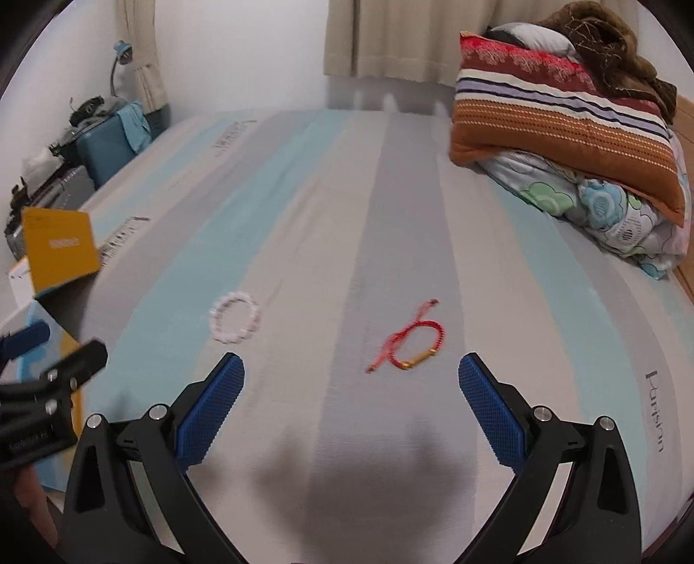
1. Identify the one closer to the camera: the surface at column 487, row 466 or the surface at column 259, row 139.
The surface at column 487, row 466.
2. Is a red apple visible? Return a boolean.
False
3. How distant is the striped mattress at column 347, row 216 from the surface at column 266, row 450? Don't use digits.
Thirty-seven centimetres.
